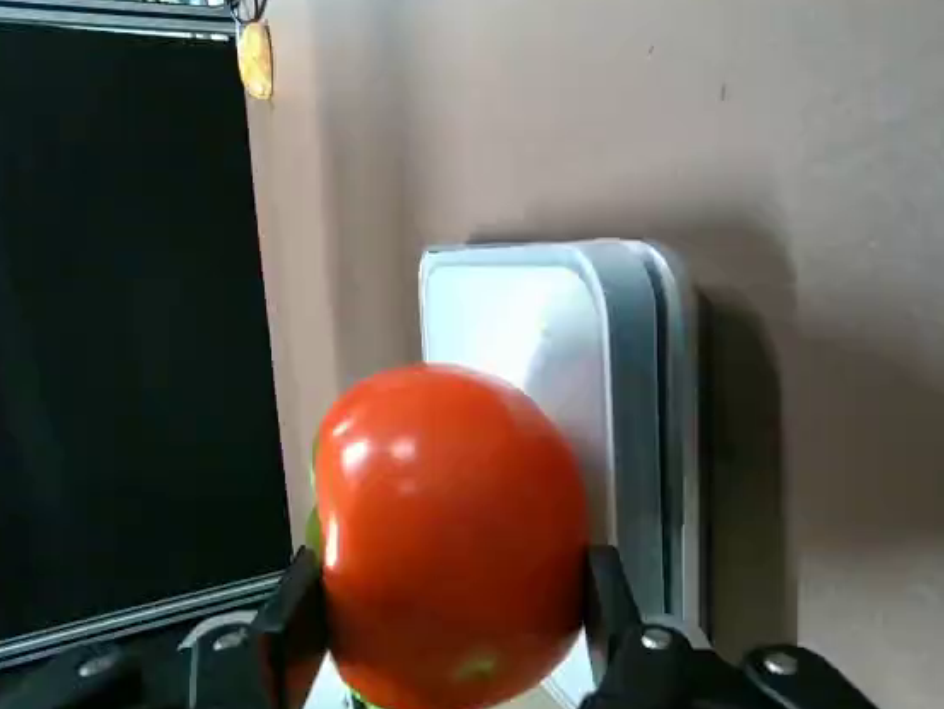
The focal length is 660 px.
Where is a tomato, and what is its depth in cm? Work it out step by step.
Location: (449, 487)
Endpoints: (321, 550), (586, 526)
Size in pixels = sqrt((586 - 321)**2 + (550 - 526)**2) = 266 px
True size ~ 5.3 cm
Distance = focal length * true size / size in pixels = 660 * 5.3 / 266 = 13.2 cm
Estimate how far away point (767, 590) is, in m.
0.17
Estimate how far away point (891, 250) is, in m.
0.13
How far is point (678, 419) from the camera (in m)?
0.16
